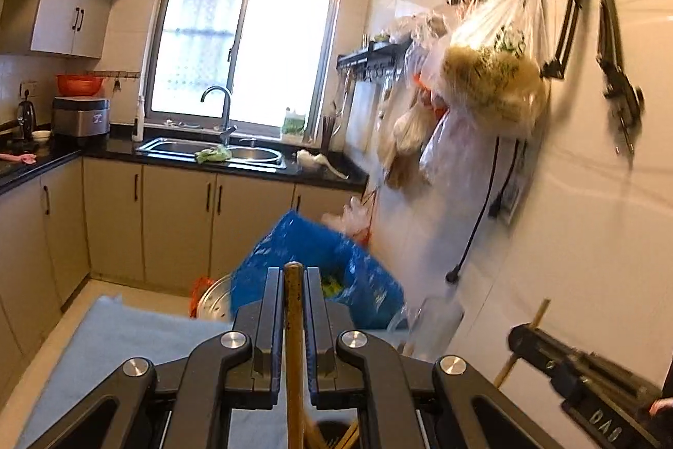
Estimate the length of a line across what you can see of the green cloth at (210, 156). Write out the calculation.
Real span: about 16.3 cm
Opposite edges: (196, 161), (228, 150)
Apparent span = sqrt((228 - 196)^2 + (161 - 150)^2) = 34 px
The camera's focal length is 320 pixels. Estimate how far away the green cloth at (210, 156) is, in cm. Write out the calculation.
Depth = focal length * real span / apparent span = 320 * 16.3 / 34 = 153.4 cm
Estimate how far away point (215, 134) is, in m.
1.853
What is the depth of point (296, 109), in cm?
199.0
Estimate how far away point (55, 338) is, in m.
1.045
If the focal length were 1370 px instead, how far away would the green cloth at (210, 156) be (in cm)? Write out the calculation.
Depth = focal length * real span / apparent span = 1370 * 16.3 / 34 = 656.8 cm
